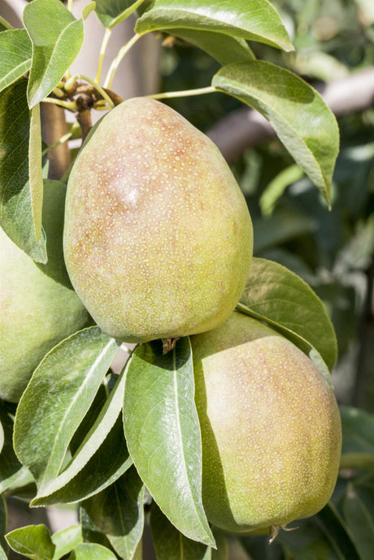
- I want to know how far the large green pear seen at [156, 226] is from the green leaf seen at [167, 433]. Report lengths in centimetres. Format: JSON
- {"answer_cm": 8.0}
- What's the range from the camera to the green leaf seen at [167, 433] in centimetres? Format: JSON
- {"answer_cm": 37.9}
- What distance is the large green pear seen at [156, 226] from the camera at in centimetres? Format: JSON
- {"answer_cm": 36.6}
